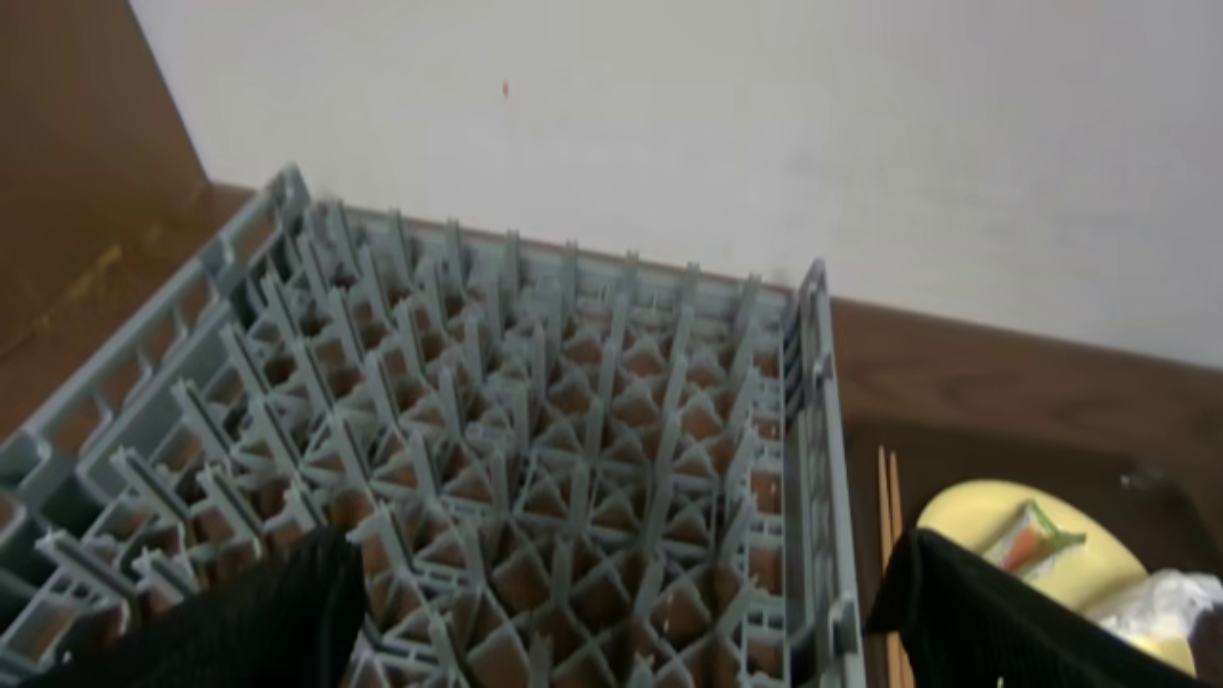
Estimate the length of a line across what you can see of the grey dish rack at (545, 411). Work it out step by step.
Physical size ≈ 50.5 cm
Opposite edges: (23, 426), (839, 426)
Apparent size = 839 − 23 = 816 px
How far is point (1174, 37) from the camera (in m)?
0.45
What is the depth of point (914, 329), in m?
0.64
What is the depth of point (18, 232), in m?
0.51
